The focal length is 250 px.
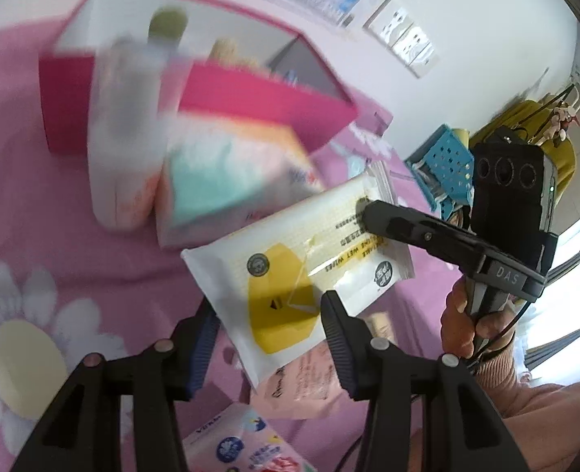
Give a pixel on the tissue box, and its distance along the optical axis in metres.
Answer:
(231, 182), 0.142 metres

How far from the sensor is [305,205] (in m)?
0.125

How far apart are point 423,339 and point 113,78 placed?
0.376m

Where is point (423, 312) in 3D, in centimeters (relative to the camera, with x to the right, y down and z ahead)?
(18.9, 10.5, 30.4)

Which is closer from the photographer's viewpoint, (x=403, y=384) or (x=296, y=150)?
(x=403, y=384)

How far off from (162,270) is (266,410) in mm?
118

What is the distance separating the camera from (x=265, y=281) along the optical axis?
0.113 metres

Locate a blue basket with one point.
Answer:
[443, 161]

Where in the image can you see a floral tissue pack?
[252,464]

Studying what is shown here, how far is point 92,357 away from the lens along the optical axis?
59mm

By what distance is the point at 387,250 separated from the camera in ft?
0.501

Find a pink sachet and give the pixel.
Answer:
[301, 386]

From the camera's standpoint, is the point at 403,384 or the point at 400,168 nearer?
the point at 403,384

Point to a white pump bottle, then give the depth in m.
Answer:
(121, 149), 0.089 m

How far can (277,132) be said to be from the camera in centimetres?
19.9

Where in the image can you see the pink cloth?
[3, 206]

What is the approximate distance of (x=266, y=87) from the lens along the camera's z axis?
164 millimetres

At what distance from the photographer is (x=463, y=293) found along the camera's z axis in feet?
0.529

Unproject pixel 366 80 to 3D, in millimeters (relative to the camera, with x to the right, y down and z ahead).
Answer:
(171, -328, 445)

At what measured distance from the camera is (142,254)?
5.55 inches

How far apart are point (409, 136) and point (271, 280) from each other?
81.4cm

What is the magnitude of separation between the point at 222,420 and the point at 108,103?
166 mm

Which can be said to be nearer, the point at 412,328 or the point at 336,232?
the point at 336,232
